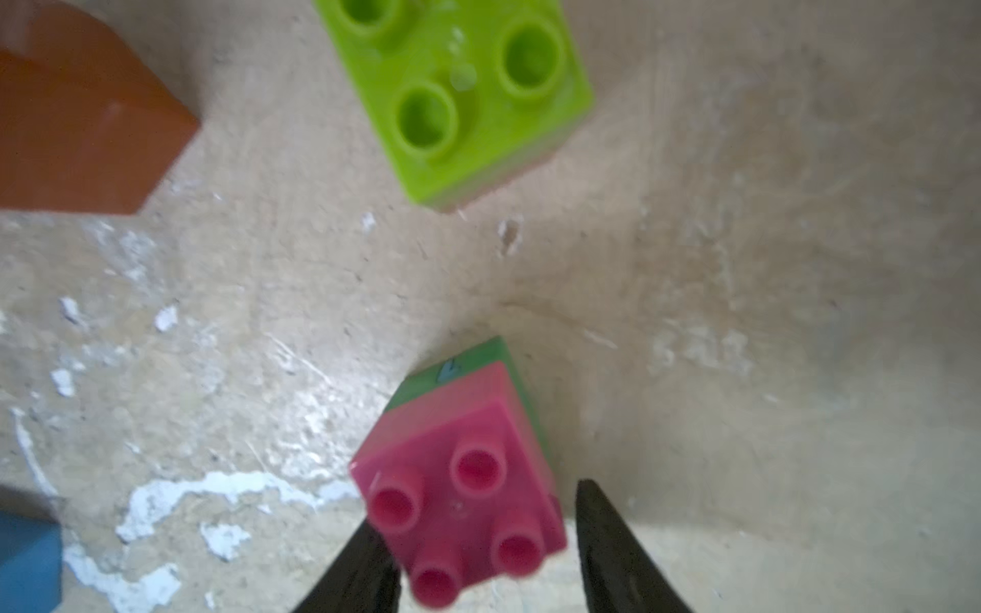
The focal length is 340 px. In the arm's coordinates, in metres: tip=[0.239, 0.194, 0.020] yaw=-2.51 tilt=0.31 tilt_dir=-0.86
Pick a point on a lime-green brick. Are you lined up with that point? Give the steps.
Lime-green brick: at (468, 75)
Spot straight below the gripper: (491, 475)
Offset right in the image ≈ -0.003 m
Offset up in the image ≈ 0.088 m
Image right, in the arm's axes = (cos(yaw), sin(yaw)) = (cos(-2.51), sin(-2.51)) = (-0.807, -0.590)
Image up, in the arm's axes = (-sin(yaw), cos(yaw)) = (0.590, -0.807)
Move = offset right · image right + offset up · image up = -0.003 · (-0.807, -0.590) + 0.088 · (0.590, -0.807) = (0.054, -0.069) m
New position = tip + move = (0.239, 0.194) + (0.054, -0.069) = (0.293, 0.125) m
Distance to move = √(0.054² + (-0.069)²) = 0.088 m
Lined up (within 0.02 m)? 0.088 ≥ 0.02, so no
